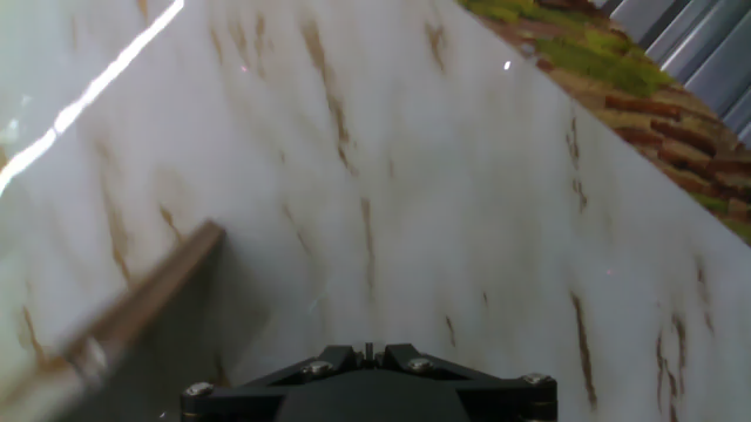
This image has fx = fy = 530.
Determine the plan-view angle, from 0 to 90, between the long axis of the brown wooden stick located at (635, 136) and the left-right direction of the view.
Approx. 9 degrees.

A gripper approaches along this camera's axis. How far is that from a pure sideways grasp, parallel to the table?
Approx. 87 degrees.

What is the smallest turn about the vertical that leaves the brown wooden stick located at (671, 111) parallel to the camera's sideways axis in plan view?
Approx. 11 degrees.

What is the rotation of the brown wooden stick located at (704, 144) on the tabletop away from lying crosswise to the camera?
Approx. 25 degrees.

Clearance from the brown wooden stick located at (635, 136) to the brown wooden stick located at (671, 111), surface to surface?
Approx. 12 mm.

